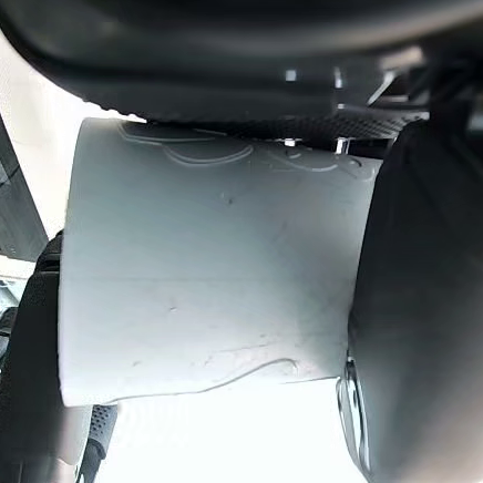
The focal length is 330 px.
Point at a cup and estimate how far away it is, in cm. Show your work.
Position in the image: (203, 274)
Edges: (62, 258), (351, 299)
Size in pixels = √((351 - 62)² + (299 - 258)²) = 292 px
Physical size ≈ 5.2 cm
Depth = focal length × physical size / size in pixels = 330 × 5.2 / 292 = 5.9 cm
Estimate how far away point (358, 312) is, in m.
0.062
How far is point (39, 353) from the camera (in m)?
0.074
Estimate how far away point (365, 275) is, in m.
0.061
